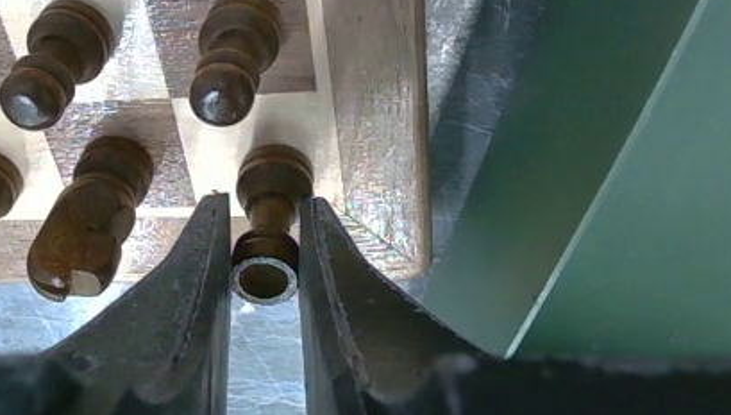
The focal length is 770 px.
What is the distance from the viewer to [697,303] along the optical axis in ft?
0.737

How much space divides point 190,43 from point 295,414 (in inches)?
6.21

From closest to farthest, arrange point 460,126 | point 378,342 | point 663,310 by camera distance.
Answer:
point 378,342 → point 460,126 → point 663,310

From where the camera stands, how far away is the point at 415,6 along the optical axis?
0.461ft

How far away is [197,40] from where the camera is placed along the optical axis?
0.478ft

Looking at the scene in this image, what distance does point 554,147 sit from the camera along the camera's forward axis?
0.474ft

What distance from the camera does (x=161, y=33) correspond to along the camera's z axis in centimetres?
14.5

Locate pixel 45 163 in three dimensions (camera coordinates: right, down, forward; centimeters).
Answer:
(-7.2, -1.0, 16.7)

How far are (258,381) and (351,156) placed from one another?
0.389 feet

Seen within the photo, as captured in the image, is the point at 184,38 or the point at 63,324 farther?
the point at 63,324

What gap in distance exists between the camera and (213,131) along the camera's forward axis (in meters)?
0.160

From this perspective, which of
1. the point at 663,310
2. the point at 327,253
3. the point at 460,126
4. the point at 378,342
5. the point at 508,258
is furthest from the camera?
the point at 663,310

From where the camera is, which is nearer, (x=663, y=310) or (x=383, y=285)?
(x=383, y=285)

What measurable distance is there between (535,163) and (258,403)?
150 millimetres

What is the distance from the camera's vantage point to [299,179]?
161mm

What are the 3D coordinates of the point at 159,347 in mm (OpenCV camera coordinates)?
(-21, 14, 79)

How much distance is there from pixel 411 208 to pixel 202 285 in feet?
0.267

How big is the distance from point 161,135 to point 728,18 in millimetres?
122

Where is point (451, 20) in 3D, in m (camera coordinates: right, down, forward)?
(0.019, -0.041, 0.170)

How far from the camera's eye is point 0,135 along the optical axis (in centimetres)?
16.2

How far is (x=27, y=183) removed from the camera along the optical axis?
0.171 meters

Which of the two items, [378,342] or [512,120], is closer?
[378,342]

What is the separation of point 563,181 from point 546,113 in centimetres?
2.0
